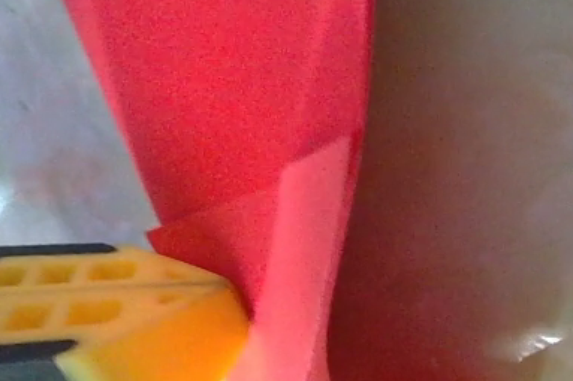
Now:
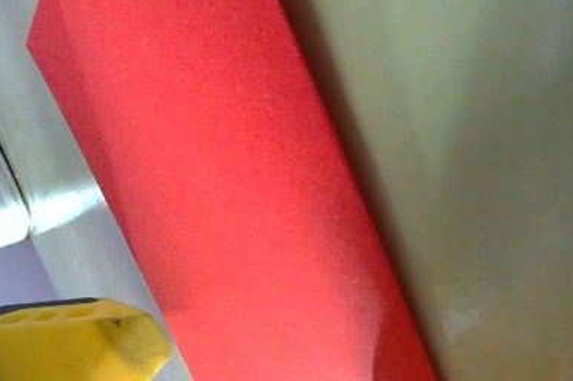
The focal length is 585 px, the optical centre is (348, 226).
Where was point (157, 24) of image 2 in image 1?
out of view
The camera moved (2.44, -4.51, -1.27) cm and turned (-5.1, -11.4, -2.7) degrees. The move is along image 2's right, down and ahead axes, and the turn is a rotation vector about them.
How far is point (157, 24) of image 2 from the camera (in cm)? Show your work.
Match in image 1: out of view, so can't triangulate
Depth by eye ≈ 9.7 cm
